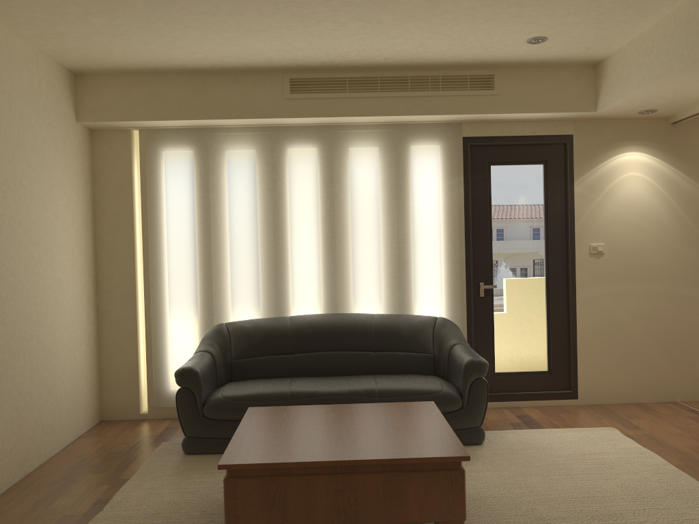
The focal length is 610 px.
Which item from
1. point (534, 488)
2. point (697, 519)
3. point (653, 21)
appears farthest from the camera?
point (653, 21)

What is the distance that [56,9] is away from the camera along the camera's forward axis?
3727mm

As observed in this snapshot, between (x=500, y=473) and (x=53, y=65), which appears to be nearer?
(x=500, y=473)

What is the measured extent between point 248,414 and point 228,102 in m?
2.71

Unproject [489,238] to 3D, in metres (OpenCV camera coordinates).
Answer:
(1.28, -0.22, 5.53)

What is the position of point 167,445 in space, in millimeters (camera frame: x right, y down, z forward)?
(-1398, 1414, 4652)

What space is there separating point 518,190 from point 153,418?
154 inches

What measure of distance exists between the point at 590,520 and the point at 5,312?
12.2ft

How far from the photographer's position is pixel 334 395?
4416 mm

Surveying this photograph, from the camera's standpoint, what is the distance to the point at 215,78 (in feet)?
16.7

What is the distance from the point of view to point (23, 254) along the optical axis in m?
4.15

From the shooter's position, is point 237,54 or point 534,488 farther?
point 237,54

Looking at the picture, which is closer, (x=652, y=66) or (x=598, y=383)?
(x=652, y=66)

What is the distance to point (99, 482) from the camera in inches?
155

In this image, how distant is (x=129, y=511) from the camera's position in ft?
11.4

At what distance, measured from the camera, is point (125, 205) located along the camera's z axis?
5395 mm

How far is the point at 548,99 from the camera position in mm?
5181

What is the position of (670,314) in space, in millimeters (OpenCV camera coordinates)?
(2944, 485, 5550)

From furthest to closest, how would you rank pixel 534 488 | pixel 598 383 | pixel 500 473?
1. pixel 598 383
2. pixel 500 473
3. pixel 534 488

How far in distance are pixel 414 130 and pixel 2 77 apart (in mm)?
3214

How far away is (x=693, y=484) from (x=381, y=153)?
342 cm

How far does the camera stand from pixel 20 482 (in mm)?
3985

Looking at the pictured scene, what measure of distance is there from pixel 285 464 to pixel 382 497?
488 millimetres
